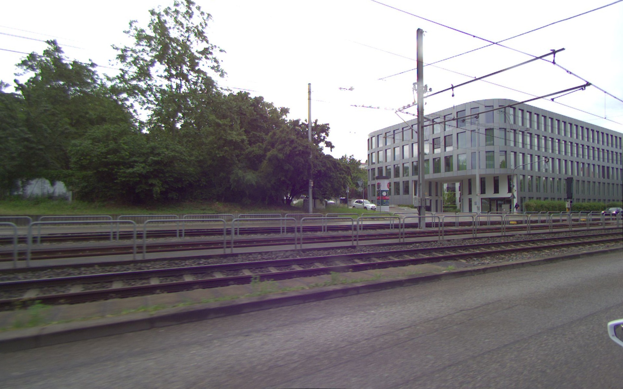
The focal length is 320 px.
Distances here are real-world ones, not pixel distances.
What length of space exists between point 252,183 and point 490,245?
20584 mm

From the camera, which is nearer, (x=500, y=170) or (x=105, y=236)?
(x=105, y=236)

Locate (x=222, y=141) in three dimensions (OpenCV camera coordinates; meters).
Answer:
(-7.55, -4.39, 26.30)

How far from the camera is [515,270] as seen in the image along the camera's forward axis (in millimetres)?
6964

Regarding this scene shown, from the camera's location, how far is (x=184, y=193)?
2568 centimetres

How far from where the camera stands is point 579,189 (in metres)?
65.0

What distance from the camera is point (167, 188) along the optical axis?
2397 centimetres

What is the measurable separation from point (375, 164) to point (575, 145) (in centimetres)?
3931

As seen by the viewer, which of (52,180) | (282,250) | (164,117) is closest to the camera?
(282,250)

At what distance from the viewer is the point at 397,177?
66146 millimetres

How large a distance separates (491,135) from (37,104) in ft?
185

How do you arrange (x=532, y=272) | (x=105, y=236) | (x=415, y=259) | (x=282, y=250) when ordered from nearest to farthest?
(x=532, y=272), (x=415, y=259), (x=282, y=250), (x=105, y=236)

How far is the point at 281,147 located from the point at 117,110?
15217mm

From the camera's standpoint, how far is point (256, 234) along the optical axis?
13251 millimetres

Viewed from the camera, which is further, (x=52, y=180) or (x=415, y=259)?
(x=52, y=180)

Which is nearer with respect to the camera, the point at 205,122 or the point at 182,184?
the point at 182,184

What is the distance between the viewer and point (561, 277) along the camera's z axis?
6.52 metres

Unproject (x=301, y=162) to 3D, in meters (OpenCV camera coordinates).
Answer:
(-1.01, -2.80, 26.97)

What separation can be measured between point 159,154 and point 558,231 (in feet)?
82.4

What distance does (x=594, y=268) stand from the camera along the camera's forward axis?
747 centimetres

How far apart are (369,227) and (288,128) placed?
46.9 feet

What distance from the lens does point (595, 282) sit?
20.1ft

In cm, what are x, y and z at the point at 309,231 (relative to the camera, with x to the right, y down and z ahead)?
(-21, 152, 1459)
